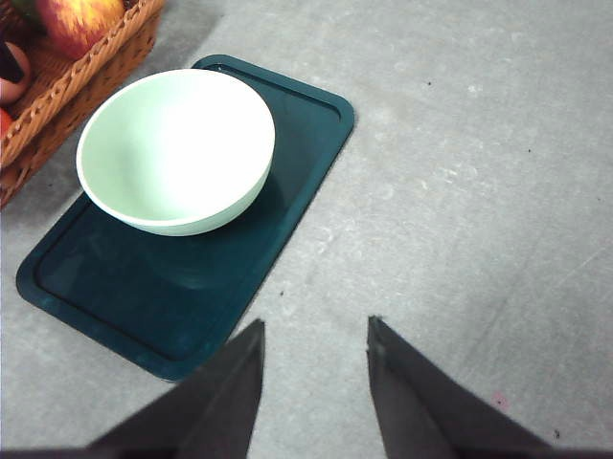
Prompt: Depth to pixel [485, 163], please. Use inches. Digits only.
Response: 14.2

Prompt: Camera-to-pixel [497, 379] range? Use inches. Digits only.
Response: 11.2

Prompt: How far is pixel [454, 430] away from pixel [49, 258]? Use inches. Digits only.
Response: 13.2

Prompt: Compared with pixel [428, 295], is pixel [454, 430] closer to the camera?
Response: yes

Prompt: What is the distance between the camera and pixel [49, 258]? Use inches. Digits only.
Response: 12.7

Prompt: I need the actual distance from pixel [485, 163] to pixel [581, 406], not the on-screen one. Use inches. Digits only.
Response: 7.5

